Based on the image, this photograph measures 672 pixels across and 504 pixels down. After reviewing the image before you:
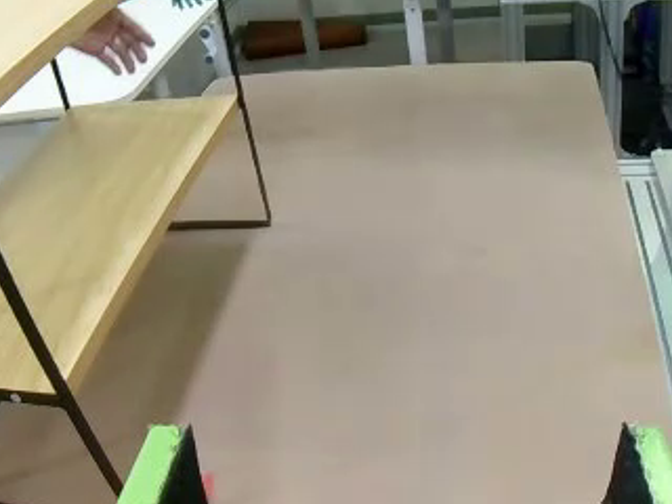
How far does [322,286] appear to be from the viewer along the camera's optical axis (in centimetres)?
74.6

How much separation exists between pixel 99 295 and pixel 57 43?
0.175 metres

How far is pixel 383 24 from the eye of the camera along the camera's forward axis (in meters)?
3.418

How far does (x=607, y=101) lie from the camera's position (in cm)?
215.8

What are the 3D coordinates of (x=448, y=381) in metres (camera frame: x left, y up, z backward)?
(-0.092, -0.107, -0.622)

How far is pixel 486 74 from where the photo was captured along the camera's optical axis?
3.524ft

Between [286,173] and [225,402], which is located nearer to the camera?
[225,402]

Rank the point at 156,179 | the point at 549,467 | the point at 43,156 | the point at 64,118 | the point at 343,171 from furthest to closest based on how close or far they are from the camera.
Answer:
1. the point at 343,171
2. the point at 64,118
3. the point at 43,156
4. the point at 156,179
5. the point at 549,467

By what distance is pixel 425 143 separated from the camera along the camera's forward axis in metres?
0.937

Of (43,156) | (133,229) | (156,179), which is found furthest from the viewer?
(43,156)

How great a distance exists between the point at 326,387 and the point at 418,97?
539 millimetres

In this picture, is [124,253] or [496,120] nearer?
[124,253]

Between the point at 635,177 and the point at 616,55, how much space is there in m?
1.135

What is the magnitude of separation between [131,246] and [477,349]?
11.85 inches

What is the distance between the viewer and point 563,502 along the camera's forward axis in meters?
0.509

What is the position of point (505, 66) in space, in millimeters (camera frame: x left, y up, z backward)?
(-250, 277, -1094)

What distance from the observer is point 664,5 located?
228.0 cm

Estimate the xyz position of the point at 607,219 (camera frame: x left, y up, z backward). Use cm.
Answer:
(-28.3, 3.3, -76.2)

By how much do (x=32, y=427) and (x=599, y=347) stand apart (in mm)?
509

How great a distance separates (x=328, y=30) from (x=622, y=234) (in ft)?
9.400

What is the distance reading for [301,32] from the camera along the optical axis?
10.921ft

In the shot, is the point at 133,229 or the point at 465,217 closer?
the point at 133,229

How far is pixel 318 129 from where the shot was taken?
1.010 metres
